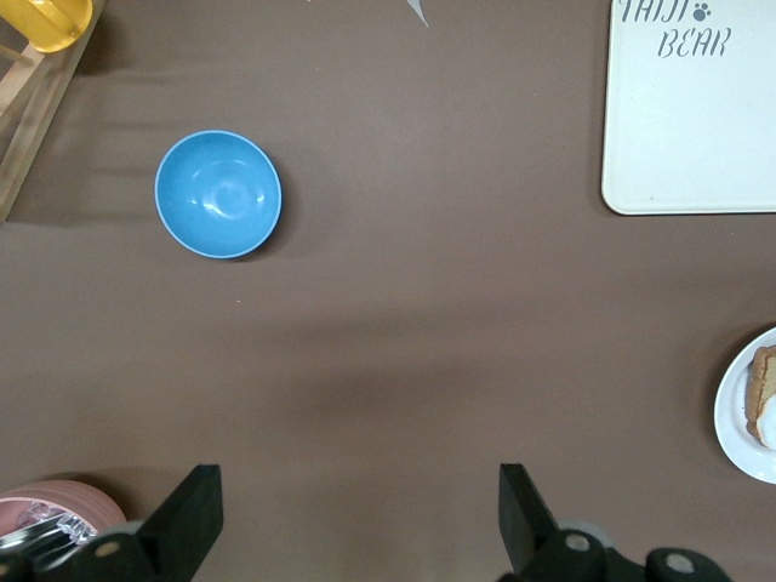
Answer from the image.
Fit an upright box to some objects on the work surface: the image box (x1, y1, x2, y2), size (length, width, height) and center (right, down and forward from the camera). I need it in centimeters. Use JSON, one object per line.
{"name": "blue bowl", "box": [155, 130, 281, 258], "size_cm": [13.4, 13.0, 4.2], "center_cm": [-18.8, -10.8, 53.4]}

